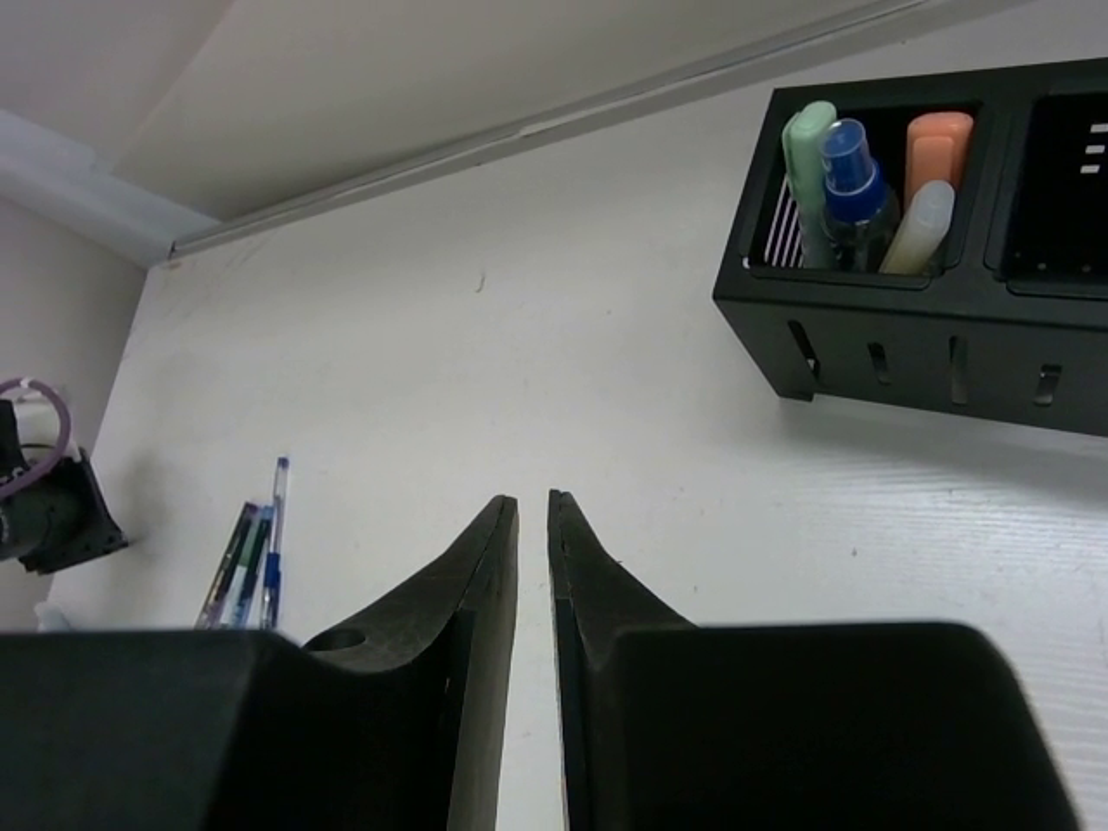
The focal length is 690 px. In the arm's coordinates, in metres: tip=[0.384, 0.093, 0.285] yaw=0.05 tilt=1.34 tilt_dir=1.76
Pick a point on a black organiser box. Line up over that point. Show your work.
Black organiser box: at (998, 336)
Spot straight below the gripper: (795, 636)
Gap right in the image: about 0.110 m
Gap up in the image: about 0.083 m
Image right, in the arm's axes = (cos(yaw), sin(yaw)) = (cos(0.05), sin(0.05)) = (0.999, 0.050)
Image up, in the arm's axes = (-sin(yaw), cos(yaw)) = (-0.050, 0.999)
Move = gap right * image right + gap up * image up = 0.110 * (0.999, 0.050) + 0.083 * (-0.050, 0.999) = (0.106, 0.088) m
Target = tip + move = (0.384, 0.093) + (0.106, 0.088) = (0.490, 0.181) m
Distance to move = sqrt(0.106^2 + 0.088^2) = 0.138 m
Lined up before moving (within 0.02 m)? 0.138 >= 0.02, so no
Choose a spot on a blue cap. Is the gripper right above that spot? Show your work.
Blue cap: at (852, 180)
Spot straight below the gripper: (795, 636)
Gap right in the image: about 0.077 m
Gap up in the image: about 0.151 m
Image right, in the arm's axes = (cos(yaw), sin(yaw)) = (cos(0.05), sin(0.05)) = (0.999, 0.050)
Image up, in the arm's axes = (-sin(yaw), cos(yaw)) = (-0.050, 0.999)
Move = gap right * image right + gap up * image up = 0.077 * (0.999, 0.050) + 0.151 * (-0.050, 0.999) = (0.069, 0.155) m
Target = tip + move = (0.384, 0.093) + (0.069, 0.155) = (0.453, 0.248) m
Distance to move = sqrt(0.069^2 + 0.155^2) = 0.170 m
Lined up (within 0.02 m)? 0.170 >= 0.02, so no
